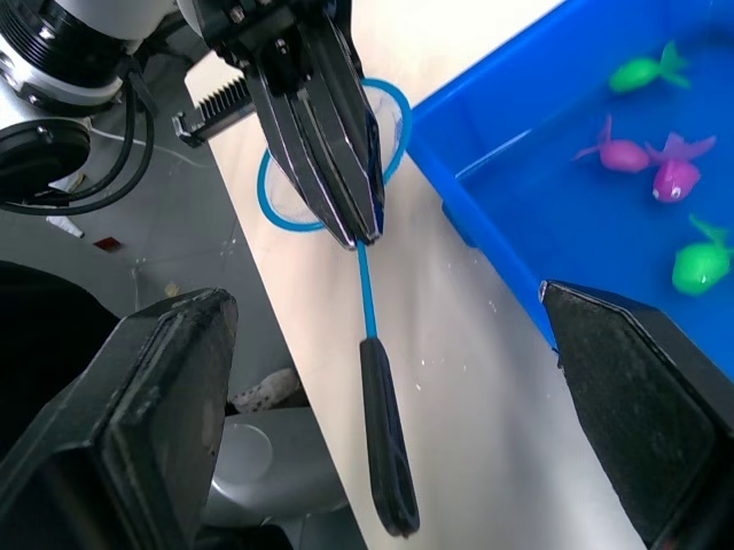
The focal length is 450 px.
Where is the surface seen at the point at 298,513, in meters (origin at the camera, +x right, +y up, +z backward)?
(-0.062, -0.222, -0.409)

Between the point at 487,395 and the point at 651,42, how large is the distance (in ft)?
0.712

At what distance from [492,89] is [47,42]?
22.7 centimetres

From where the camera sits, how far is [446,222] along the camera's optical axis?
291 mm

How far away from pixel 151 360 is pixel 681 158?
253 millimetres

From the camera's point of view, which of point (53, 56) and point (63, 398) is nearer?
point (63, 398)

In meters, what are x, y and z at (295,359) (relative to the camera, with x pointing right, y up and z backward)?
(-0.049, -0.061, -0.311)

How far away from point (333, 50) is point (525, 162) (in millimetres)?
160

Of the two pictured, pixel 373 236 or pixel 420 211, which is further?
pixel 420 211

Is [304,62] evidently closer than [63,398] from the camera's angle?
No

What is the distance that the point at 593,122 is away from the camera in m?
0.253

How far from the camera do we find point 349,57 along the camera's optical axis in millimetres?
144

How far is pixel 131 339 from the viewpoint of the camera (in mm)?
67

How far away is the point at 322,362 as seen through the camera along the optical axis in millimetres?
300

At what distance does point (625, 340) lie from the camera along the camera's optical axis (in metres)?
0.070

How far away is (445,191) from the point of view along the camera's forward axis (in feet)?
0.680

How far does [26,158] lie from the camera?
253 mm

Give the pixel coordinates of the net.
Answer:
(369, 332)
